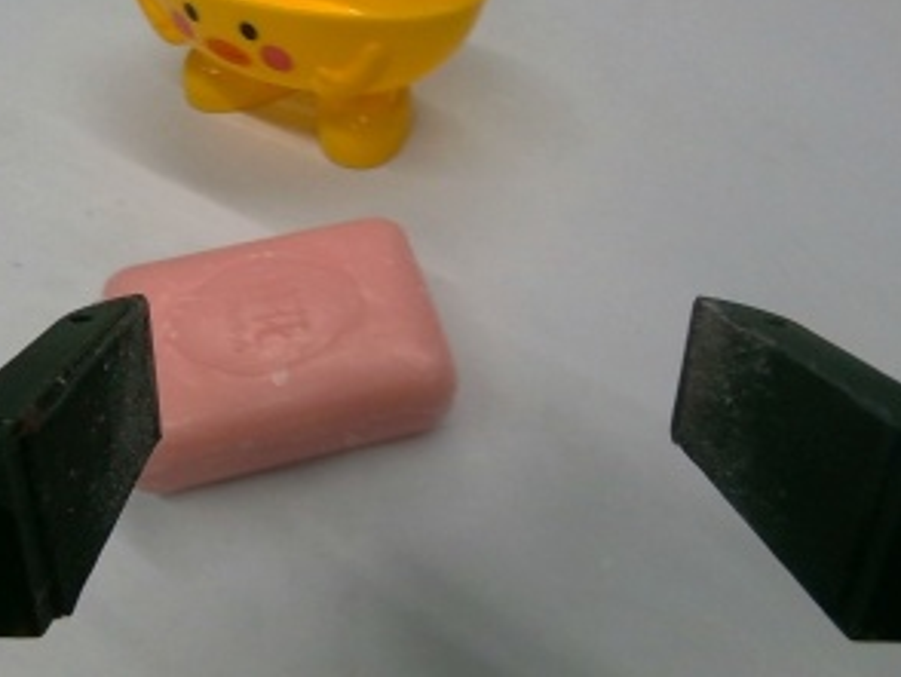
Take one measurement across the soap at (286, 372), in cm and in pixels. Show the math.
Physical span ≈ 5.3 cm
Edge pixels: (259, 239), (305, 458)
Span in the image = √((305 - 259)² + (458 - 239)²) = 224 px
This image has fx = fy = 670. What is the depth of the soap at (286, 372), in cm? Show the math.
Depth = focal length × physical span / span in the image = 670 × 5.3 / 224 = 15.9 cm
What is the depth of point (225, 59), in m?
0.203
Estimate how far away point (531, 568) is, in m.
0.143
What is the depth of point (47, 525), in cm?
6.9
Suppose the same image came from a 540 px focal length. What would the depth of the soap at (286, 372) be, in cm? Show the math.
Depth = focal length × physical span / span in the image = 540 × 5.3 / 224 = 12.8 cm
